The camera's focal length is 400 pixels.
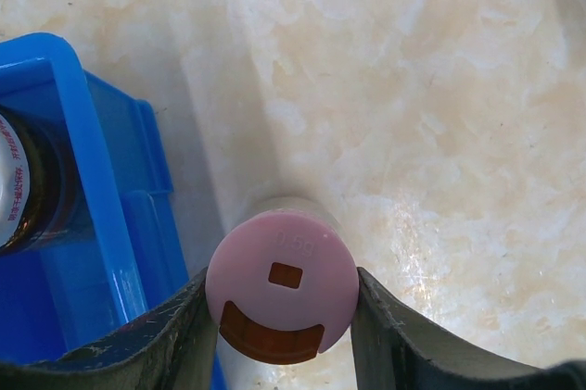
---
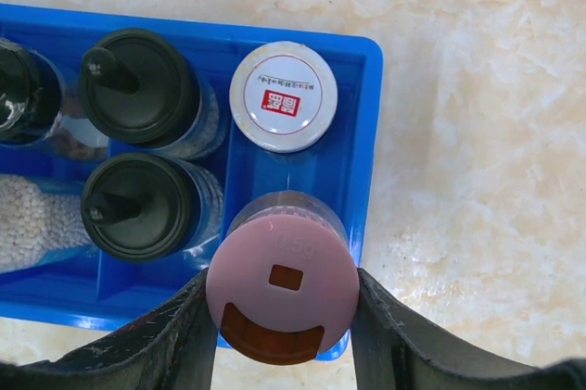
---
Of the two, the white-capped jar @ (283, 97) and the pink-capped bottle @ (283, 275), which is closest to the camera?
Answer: Looks like the pink-capped bottle.
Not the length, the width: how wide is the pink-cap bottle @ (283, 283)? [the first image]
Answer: About 5 centimeters across.
